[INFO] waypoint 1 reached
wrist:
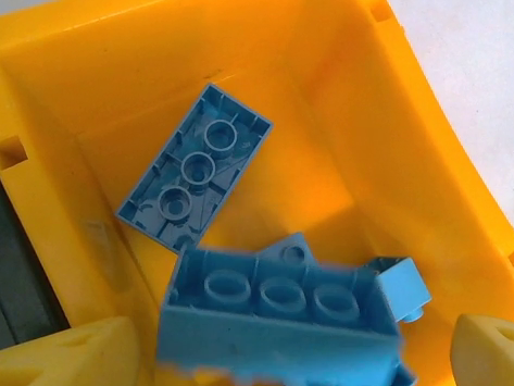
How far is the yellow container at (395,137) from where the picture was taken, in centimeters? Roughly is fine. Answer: 15 centimetres.
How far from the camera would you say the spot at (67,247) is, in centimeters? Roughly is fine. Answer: 11 centimetres.
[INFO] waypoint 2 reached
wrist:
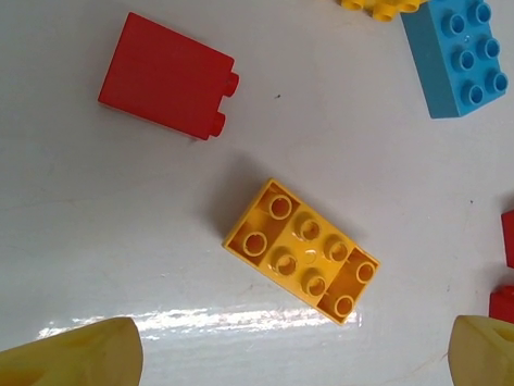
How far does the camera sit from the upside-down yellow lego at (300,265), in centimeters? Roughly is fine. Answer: 17 centimetres.
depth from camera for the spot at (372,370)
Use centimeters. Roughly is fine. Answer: 21 centimetres.
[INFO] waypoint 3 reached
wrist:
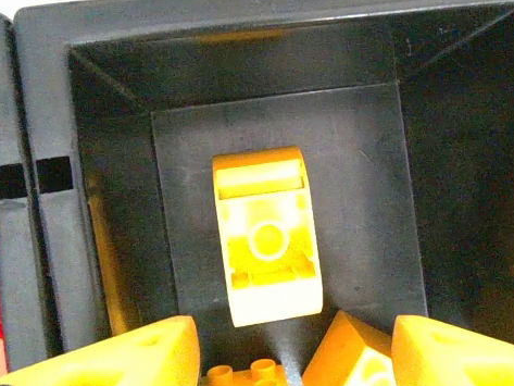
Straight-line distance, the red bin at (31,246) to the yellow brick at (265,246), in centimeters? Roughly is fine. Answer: 7 centimetres.
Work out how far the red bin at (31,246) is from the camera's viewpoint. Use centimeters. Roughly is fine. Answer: 9 centimetres.
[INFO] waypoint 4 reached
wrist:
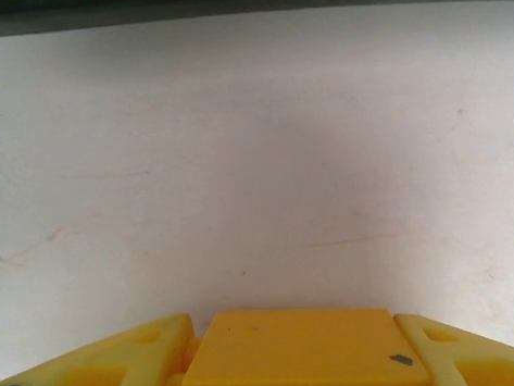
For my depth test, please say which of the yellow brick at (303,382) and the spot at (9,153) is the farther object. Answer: The spot at (9,153).
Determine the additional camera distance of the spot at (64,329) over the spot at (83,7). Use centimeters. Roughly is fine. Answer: 3 centimetres.
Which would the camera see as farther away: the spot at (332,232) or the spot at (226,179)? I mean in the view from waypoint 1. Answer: The spot at (332,232).
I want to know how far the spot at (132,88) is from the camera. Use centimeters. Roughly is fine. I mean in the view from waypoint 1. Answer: 16 centimetres.
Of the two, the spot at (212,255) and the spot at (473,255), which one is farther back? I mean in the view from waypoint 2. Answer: The spot at (473,255).
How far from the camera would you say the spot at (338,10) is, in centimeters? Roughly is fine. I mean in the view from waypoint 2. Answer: 18 centimetres.
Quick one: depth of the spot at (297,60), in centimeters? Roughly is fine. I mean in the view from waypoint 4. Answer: 10 centimetres.
